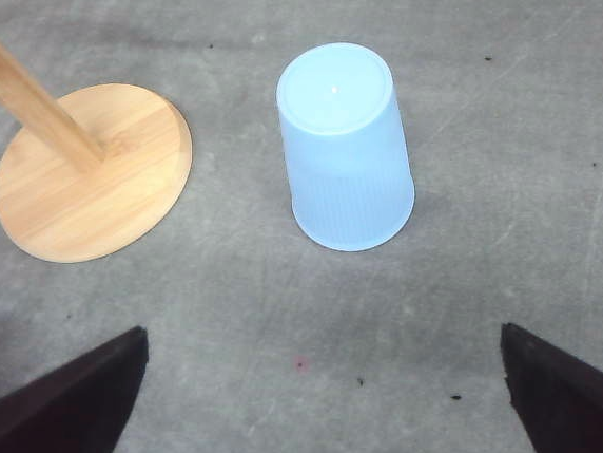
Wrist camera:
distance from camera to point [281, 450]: 27 centimeters
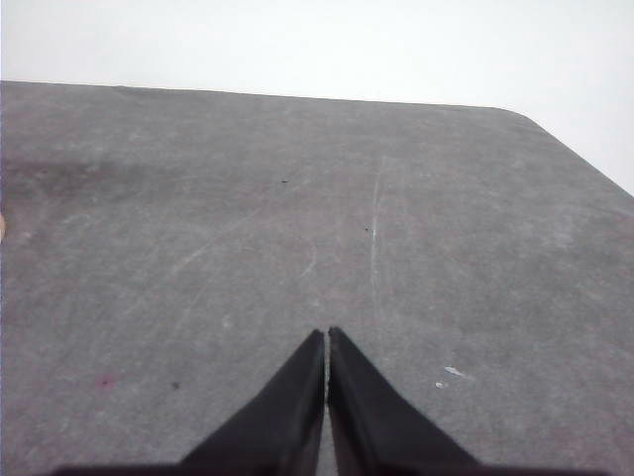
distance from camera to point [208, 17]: 62 centimeters
